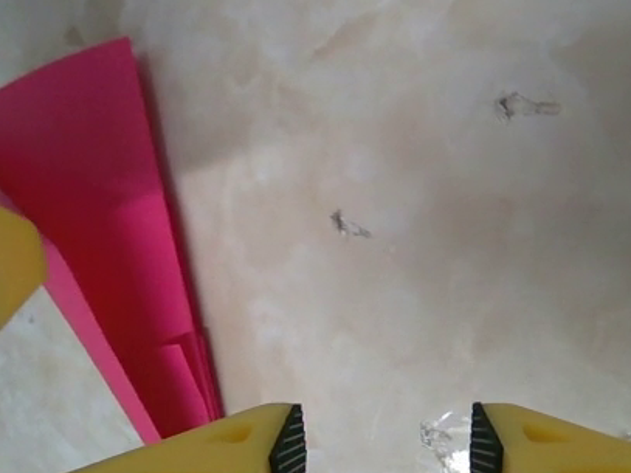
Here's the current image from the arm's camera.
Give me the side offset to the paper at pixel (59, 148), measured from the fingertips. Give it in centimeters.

left by 10.9 centimeters

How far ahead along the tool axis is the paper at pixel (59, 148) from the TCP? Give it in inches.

approximately 4.8 inches

